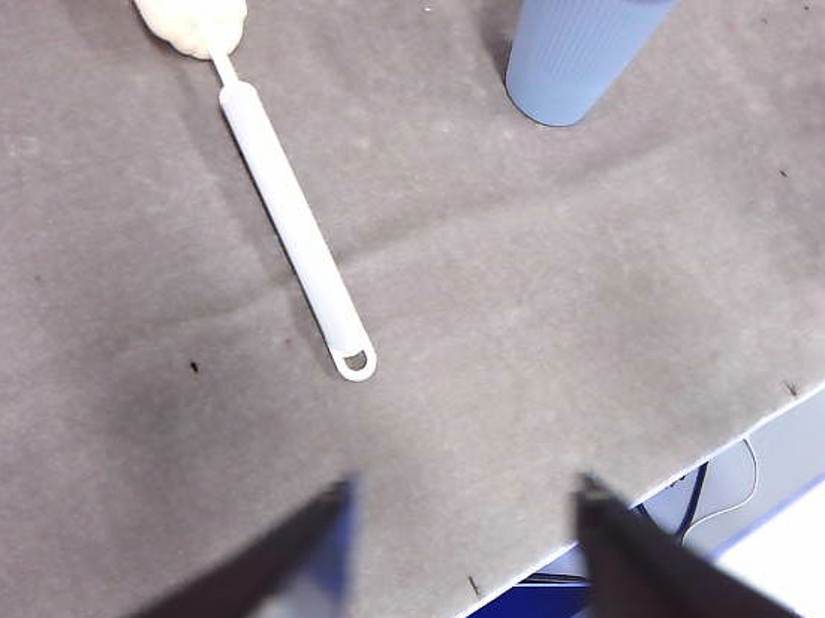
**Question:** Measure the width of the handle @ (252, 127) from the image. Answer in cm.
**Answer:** 1.9 centimeters

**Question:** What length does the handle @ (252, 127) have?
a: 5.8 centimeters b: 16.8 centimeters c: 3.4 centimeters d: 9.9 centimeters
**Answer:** b: 16.8 centimeters

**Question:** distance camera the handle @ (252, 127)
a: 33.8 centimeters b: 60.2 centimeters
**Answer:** a: 33.8 centimeters

